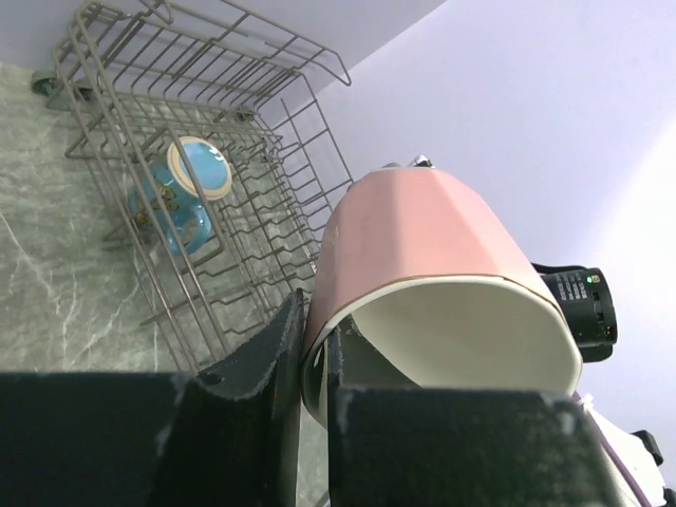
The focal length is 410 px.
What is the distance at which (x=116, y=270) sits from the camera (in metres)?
0.515

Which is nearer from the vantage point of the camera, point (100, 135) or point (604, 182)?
point (100, 135)

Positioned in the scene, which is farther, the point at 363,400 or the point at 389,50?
the point at 389,50

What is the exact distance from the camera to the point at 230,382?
73 mm

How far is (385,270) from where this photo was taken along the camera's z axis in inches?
4.50

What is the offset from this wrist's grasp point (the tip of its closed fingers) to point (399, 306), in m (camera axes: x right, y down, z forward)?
(0.035, 0.005, 0.038)

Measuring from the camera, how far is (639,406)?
69.6cm

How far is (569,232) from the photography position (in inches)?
27.86

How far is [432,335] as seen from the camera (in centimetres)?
18.0

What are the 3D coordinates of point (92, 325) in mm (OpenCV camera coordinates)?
(-277, 79, 465)

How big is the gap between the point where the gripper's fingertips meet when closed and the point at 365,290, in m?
0.042

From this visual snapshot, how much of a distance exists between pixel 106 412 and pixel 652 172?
0.817 metres

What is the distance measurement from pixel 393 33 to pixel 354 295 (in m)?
0.806

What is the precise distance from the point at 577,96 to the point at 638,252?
276 mm

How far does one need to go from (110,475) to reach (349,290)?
0.288ft

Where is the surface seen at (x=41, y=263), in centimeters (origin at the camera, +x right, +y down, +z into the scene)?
(-32.2, 0.8, 44.6)

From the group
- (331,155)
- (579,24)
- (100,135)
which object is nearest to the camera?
(100,135)

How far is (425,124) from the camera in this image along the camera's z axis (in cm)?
79.4

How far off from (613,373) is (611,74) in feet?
1.633

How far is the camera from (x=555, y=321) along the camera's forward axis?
126mm

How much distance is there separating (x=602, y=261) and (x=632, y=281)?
0.177ft

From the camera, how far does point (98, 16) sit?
465 mm

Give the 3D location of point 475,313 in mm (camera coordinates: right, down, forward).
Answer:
(56, 23, 167)

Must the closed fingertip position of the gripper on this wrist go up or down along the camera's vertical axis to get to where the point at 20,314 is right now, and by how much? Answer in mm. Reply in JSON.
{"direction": "down", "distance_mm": 41}

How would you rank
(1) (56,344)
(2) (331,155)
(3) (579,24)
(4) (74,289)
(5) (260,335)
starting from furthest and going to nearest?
1. (2) (331,155)
2. (3) (579,24)
3. (4) (74,289)
4. (1) (56,344)
5. (5) (260,335)

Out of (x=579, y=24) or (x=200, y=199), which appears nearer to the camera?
(x=200, y=199)

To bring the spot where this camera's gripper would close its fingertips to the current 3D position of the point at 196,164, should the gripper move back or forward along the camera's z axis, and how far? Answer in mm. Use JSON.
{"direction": "forward", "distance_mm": 330}
